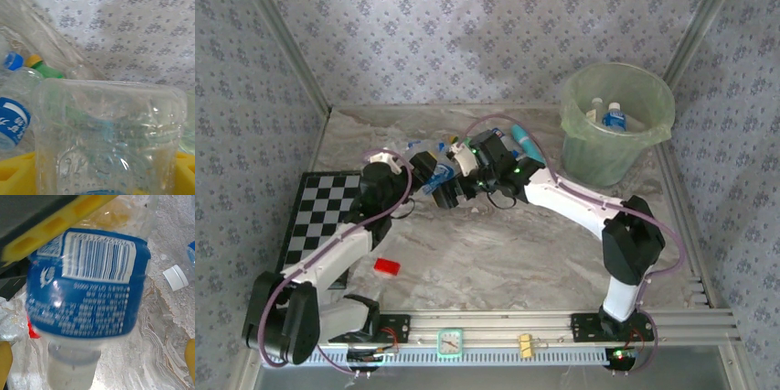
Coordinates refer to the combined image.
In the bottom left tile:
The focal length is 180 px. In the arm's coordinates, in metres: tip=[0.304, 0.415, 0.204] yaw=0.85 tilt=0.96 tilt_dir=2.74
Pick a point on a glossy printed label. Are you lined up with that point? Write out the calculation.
Glossy printed label: at (88, 291)
Where the gripper would land, going straight down: (98, 348)
Offset right in the image ≈ 0.015 m, ignoring height (the point only appears left of the landing spot because of the viewpoint)
Offset up in the image ≈ 0.015 m
Image right, in the arm's axes = (cos(yaw), sin(yaw)) = (cos(0.85), sin(0.85)) = (0.660, 0.751)
Image up, in the arm's axes = (-sin(yaw), cos(yaw)) = (-0.751, 0.660)
Move = offset right * image right + offset up * image up = 0.015 * (0.660, 0.751) + 0.015 * (-0.751, 0.660) = (-0.001, 0.021) m
Target = tip + move = (0.304, 0.415) + (-0.001, 0.021) = (0.303, 0.436) m
Distance to move = sqrt((-0.001)^2 + 0.021^2) = 0.021 m
Lined up (within 0.02 m)? 0.021 >= 0.02, so no
